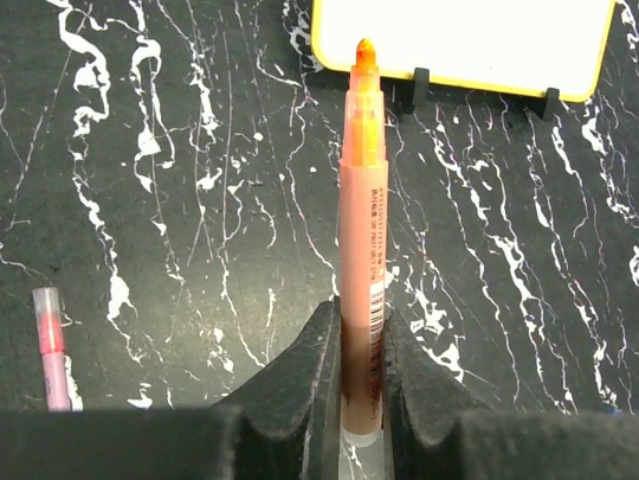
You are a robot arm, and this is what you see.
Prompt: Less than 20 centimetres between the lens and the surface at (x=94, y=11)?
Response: no

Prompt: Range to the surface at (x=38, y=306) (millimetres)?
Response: about 317 millimetres

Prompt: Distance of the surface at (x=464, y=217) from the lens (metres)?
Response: about 0.442 metres

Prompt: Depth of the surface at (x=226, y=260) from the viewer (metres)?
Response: about 0.369 metres

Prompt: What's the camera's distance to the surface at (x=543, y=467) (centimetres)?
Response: about 3.0 centimetres

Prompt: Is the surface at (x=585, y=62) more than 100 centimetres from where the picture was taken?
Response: no

